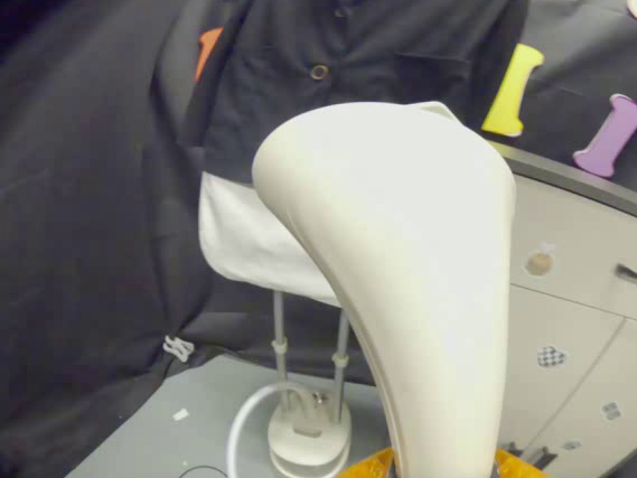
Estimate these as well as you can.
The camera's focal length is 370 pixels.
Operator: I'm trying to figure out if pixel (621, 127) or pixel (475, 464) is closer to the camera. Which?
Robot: pixel (475, 464)
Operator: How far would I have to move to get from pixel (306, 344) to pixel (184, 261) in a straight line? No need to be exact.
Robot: 24 inches
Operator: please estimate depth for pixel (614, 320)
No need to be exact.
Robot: 14 inches
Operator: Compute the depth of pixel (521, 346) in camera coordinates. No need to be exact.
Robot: 17 inches
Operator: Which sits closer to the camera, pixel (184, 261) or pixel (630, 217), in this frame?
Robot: pixel (630, 217)
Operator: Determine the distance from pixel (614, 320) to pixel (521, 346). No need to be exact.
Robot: 6 inches
